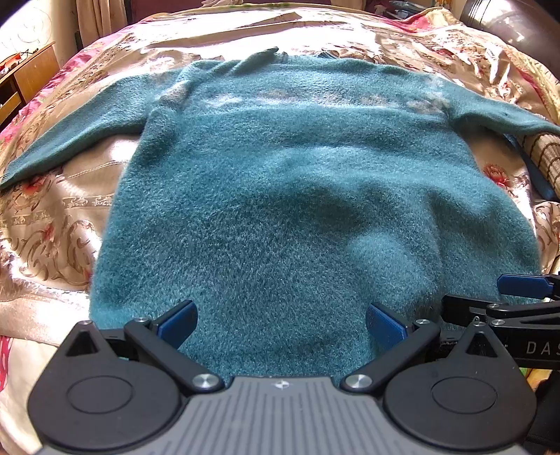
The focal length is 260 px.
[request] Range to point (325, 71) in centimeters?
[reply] Looks like 36.3 cm.
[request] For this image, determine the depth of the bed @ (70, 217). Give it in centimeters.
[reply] Its depth is about 19.7 cm.
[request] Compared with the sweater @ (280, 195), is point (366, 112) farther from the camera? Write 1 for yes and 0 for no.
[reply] 1
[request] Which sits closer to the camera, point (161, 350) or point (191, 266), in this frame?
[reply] point (161, 350)
